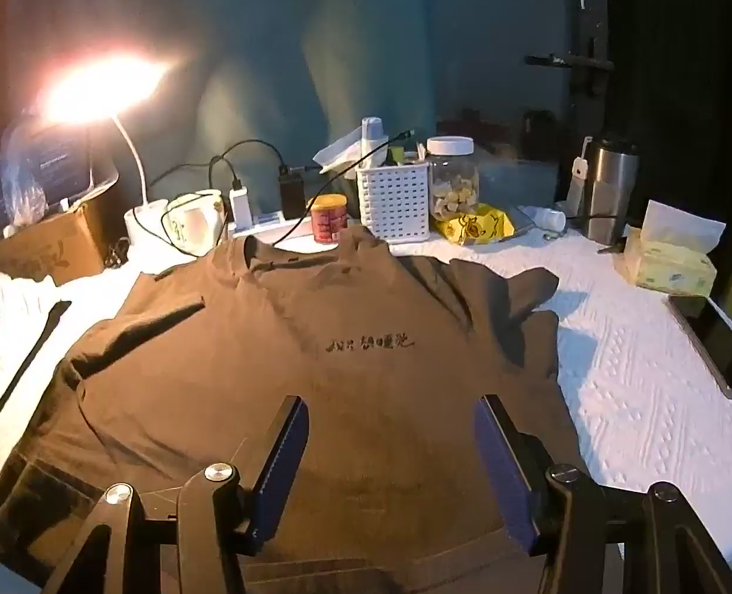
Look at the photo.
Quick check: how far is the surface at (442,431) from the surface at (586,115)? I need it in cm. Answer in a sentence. As the crow flies, the surface at (442,431) to the surface at (586,115) is 60 centimetres.
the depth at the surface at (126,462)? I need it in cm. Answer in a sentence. The distance from the camera to the surface at (126,462) is 23 centimetres.
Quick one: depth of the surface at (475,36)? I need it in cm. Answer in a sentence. The surface at (475,36) appears at a camera distance of 48 centimetres.
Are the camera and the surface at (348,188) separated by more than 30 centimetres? Yes
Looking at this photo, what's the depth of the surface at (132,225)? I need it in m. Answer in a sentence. In camera coordinates, the surface at (132,225) has a depth of 0.55 metres.
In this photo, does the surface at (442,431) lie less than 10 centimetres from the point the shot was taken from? No
